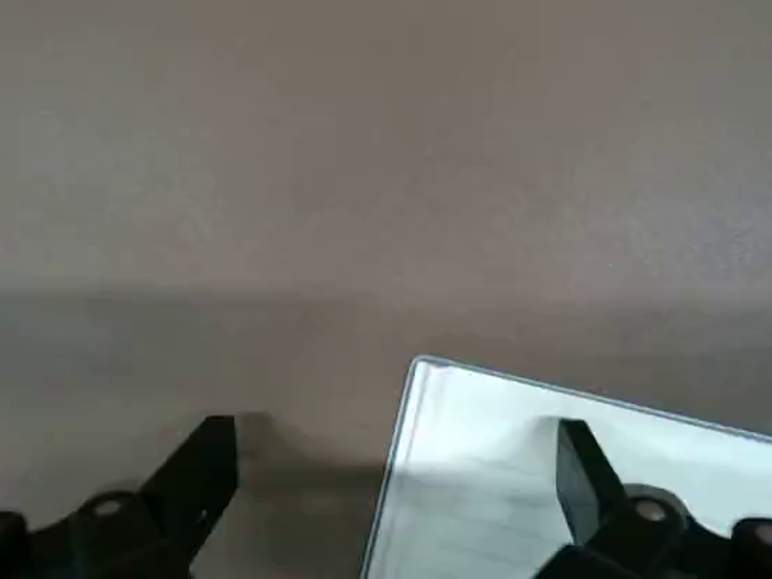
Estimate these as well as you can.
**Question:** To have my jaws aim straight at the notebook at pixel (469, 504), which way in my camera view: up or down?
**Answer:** down

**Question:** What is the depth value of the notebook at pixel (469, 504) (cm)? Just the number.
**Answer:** 14.5

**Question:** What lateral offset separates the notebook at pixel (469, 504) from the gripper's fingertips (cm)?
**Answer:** right by 1.9

